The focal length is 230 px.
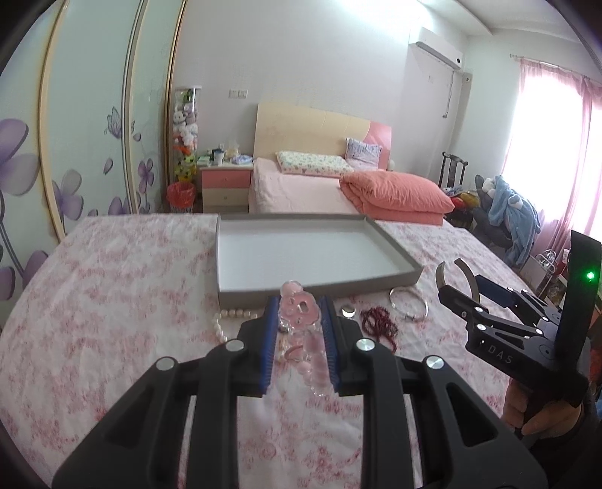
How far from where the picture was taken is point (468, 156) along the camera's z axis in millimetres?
2270

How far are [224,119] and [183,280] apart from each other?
82.33 inches

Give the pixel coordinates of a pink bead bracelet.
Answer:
[301, 312]

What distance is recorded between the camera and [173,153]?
5.850 feet

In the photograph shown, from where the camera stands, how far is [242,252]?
0.377 metres

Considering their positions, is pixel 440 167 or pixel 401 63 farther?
pixel 440 167

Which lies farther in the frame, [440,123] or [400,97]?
[440,123]

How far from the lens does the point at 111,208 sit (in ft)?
3.299

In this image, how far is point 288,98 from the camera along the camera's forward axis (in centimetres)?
191.4

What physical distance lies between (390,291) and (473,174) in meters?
2.956

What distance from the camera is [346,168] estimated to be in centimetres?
193.1

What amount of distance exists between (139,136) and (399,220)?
187.9 centimetres

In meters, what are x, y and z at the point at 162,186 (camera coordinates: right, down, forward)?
(-1.317, -0.569, 1.879)

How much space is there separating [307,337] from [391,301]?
0.252m

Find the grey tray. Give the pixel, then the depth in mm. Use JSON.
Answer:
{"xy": [399, 260], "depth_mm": 411}

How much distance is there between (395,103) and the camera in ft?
6.982

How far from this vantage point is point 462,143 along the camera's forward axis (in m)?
2.328

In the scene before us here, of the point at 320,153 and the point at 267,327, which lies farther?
the point at 320,153

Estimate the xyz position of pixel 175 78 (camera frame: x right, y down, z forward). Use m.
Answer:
(-1.173, -1.566, 1.507)
